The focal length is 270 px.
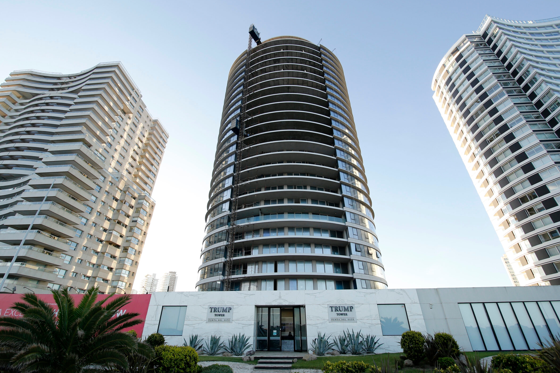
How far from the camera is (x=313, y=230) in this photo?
41124mm

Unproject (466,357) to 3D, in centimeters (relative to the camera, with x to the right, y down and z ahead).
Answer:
(499, 458, 723)

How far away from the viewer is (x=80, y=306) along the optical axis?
457 inches

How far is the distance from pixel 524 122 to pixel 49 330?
75.3 meters

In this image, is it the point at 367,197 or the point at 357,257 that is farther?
the point at 367,197

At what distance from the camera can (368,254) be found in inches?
1592

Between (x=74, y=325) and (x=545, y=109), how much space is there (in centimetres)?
8059

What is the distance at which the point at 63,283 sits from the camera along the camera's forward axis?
50.7 m

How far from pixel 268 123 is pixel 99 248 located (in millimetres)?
48097

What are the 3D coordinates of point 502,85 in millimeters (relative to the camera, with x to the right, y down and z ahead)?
(51169, -23329, 61453)

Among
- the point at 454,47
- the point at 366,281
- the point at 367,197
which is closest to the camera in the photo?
the point at 366,281

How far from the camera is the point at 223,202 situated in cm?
4517

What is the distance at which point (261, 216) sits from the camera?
41820 millimetres

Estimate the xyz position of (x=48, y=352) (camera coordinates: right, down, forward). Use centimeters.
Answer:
(-855, 615, 1005)

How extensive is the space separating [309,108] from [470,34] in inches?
2284

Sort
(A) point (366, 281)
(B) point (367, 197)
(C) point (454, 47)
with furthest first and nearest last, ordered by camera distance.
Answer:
(C) point (454, 47) > (B) point (367, 197) > (A) point (366, 281)

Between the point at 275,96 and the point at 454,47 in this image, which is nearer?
the point at 275,96

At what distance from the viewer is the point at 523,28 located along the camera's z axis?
7500 centimetres

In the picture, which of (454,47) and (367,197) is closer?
(367,197)

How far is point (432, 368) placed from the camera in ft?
49.5

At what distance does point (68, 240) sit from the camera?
175 ft

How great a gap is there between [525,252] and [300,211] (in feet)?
148

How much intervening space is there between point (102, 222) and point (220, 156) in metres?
33.3
